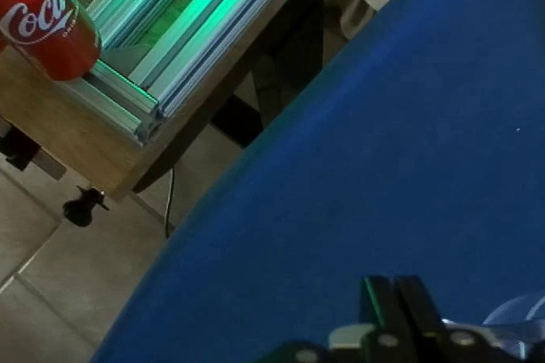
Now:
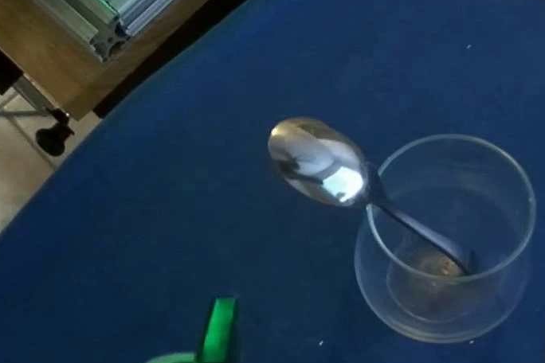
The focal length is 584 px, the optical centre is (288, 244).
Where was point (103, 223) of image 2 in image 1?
[200, 333]
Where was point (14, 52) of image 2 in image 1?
[45, 137]
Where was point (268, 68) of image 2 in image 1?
[333, 164]
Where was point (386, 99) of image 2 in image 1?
[449, 187]
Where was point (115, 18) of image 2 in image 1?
[156, 106]
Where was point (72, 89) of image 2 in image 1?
[114, 175]
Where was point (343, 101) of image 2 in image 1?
[409, 192]
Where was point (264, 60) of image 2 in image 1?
[329, 156]
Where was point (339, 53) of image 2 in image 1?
[399, 144]
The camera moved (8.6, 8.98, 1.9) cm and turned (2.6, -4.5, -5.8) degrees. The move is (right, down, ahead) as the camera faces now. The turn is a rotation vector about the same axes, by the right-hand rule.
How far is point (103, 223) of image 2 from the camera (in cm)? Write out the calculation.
Same point in image 1: (200, 333)
Lens distortion: small
With the camera's turn undone = (200, 333) rotated by (-2.6, 4.5, 5.8) degrees = (236, 352)
Parallax in x = 236 − 103 = 133 px
Pixels from centre = 236 − 288 = -52 px
Depth = (focal length × move right − pixels from centre × move ahead) / parallax = (584 × 8.6 − (-52) × 1.9) / 133 = (5022.4 − (-98.8)) / 133 = 5121.2 / 133 = 38.5 cm
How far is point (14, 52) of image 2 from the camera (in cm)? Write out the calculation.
Same point in image 1: (45, 137)
Lens distortion: small
With the camera's turn undone = (45, 137) rotated by (-2.6, 4.5, 5.8) degrees = (109, 146)
Parallax in x = 109 − 14 = 95 px
Pixels from centre = 109 − 288 = -179 px
Depth = (focal length × move right − pixels from centre × move ahead) / parallax = (584 × 8.6 − (-179) × 1.9) / 95 = (5022.4 − (-340.1)) / 95 = 5362.5 / 95 = 56.4 cm
